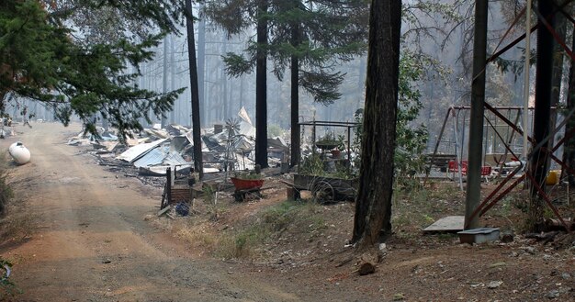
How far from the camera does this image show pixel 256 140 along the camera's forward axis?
2617 centimetres

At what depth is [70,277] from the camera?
10.7 metres

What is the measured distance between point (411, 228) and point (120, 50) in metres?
6.32

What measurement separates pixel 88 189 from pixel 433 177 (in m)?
16.9

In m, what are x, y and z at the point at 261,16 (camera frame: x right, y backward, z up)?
(-1.01, -22.09, 5.19)

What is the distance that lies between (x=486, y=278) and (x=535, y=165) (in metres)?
3.46

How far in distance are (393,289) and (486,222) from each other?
343cm

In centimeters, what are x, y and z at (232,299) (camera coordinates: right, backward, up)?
(-78, -813, -212)

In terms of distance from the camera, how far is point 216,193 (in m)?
20.0

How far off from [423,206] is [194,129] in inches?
596

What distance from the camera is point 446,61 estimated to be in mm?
60438

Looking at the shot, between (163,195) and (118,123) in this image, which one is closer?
(118,123)

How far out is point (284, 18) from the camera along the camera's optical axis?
71.1ft

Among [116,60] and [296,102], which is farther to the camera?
[296,102]

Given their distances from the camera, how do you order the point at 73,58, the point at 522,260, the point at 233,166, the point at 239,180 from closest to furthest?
the point at 522,260 → the point at 73,58 → the point at 239,180 → the point at 233,166

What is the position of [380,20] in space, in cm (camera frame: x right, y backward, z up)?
(162, -992, 227)

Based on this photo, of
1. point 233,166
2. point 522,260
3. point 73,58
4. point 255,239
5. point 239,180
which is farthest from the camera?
point 233,166

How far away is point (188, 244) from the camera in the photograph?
590 inches

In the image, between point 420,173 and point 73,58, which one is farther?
point 420,173

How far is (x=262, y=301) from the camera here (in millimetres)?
8062

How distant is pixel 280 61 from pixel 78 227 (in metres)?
10.6

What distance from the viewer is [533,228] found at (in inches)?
345

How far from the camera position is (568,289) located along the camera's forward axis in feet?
19.8
